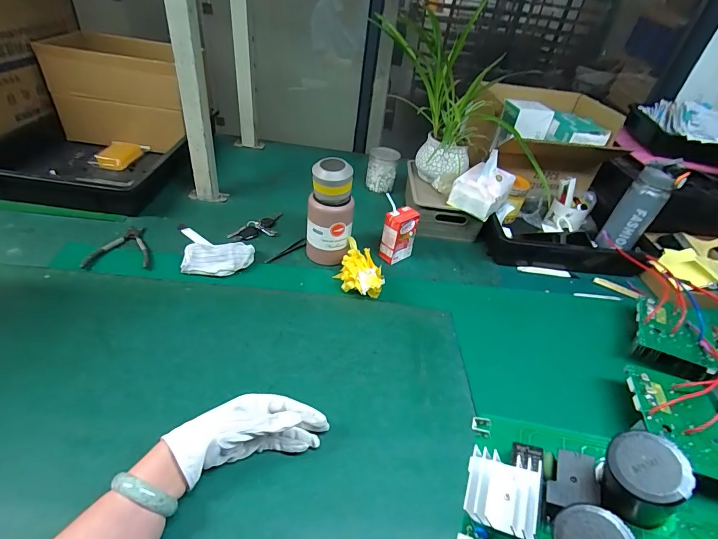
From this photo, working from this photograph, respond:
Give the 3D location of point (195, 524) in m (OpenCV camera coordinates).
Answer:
(-0.173, 0.270, 0.402)

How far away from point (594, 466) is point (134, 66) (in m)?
1.070

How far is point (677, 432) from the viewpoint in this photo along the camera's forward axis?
0.506 m

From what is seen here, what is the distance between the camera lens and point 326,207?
0.698 m

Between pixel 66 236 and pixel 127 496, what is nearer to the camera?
pixel 127 496

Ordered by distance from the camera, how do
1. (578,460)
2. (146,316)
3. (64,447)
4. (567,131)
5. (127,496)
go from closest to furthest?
(578,460), (127,496), (64,447), (146,316), (567,131)

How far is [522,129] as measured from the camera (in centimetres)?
102.1

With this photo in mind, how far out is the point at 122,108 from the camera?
927mm

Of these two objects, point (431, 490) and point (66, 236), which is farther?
point (66, 236)

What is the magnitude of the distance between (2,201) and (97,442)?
611mm

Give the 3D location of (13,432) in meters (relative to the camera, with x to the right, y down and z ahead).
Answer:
(-0.413, 0.195, 0.454)

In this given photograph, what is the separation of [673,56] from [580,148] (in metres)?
0.539

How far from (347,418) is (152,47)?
948mm

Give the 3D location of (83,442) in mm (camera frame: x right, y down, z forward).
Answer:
(-331, 209, 457)

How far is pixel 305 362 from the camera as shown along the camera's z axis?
58.6cm

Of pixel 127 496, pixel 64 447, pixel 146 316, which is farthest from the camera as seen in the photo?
pixel 146 316

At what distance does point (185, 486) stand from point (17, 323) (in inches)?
15.37

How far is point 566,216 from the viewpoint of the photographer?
92.0cm

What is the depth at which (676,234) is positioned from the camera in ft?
3.072

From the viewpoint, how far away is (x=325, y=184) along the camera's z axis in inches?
26.31

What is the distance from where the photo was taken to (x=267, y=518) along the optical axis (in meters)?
0.419

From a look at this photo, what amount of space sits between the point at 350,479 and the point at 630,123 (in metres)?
1.259

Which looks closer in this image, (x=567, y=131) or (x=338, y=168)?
(x=338, y=168)
